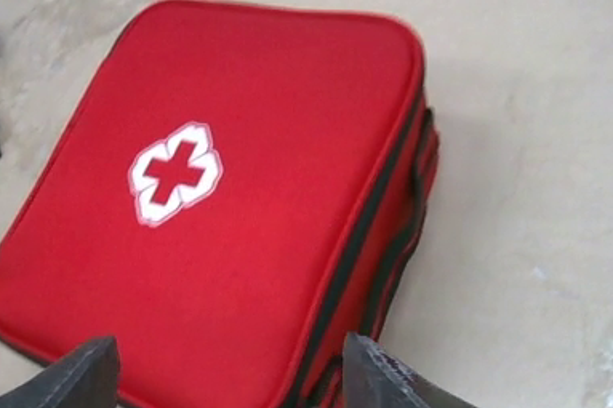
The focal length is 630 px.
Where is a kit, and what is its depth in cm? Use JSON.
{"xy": [221, 218], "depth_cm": 33.1}
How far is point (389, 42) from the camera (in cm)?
33.6
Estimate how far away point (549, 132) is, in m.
0.389
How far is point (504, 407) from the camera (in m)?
0.342
